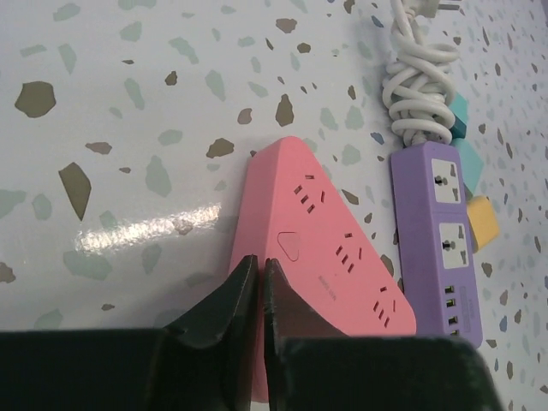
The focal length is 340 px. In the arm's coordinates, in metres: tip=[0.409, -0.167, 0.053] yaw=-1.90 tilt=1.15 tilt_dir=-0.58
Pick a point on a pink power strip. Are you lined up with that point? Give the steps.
Pink power strip: pixel (295, 220)
Spot straight below the gripper: (223, 268)
Gap right in the picture ≈ 0.024 m
Gap up in the picture ≈ 0.023 m
Picture right, in the arm's axes = (cos(yaw), sin(yaw)) = (cos(-1.90), sin(-1.90)) = (-0.323, -0.946)
Picture up, in the arm's axes = (-sin(yaw), cos(yaw)) = (0.946, -0.323)
Move = gap right × picture right + gap up × picture up = 0.024 × (-0.323, -0.946) + 0.023 × (0.946, -0.323) = (0.014, -0.030) m
Goal = tip + move = (0.409, -0.167) + (0.014, -0.030) = (0.423, -0.197) m
Distance to move = √(0.014² + (-0.030)²) = 0.033 m
Lined up (within 0.02 m)? 0.033 ≥ 0.02, so no
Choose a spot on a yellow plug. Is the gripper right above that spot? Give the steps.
Yellow plug: pixel (484, 226)
Spot straight below the gripper: (223, 268)
Gap right in the picture ≈ 0.231 m
Gap up in the picture ≈ 0.042 m
Picture right, in the arm's axes = (cos(yaw), sin(yaw)) = (cos(-1.90), sin(-1.90)) = (-0.323, -0.946)
Picture up, in the arm's axes = (-sin(yaw), cos(yaw)) = (0.946, -0.323)
Move = gap right × picture right + gap up × picture up = 0.231 × (-0.323, -0.946) + 0.042 × (0.946, -0.323) = (-0.035, -0.232) m
Goal = tip + move = (0.409, -0.167) + (-0.035, -0.232) = (0.374, -0.399) m
Distance to move = √((-0.035)² + (-0.232)²) = 0.235 m
Lined up (within 0.02 m)? 0.235 ≥ 0.02, so no
